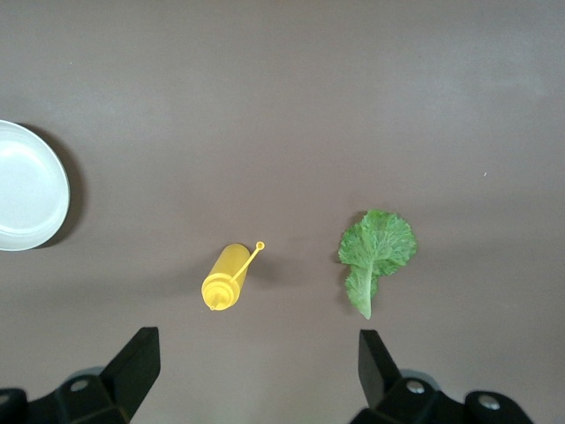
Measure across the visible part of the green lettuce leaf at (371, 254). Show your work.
Physical size ≈ 14.7 cm
Endpoints: (346, 291), (399, 215)
Apparent size = √((399 − 346)² + (291 − 215)²) = 93 px
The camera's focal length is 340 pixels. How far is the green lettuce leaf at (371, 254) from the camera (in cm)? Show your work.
Distance from the camera = focal length × physical size ÷ apparent size = 340 × 14.7 ÷ 93 = 53.7 cm
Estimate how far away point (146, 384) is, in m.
0.14
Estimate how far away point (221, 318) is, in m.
0.58
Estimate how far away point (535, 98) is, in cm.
51.5
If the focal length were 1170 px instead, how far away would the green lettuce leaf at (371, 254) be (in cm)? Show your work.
Distance from the camera = focal length × physical size ÷ apparent size = 1170 × 14.7 ÷ 93 = 184.9 cm
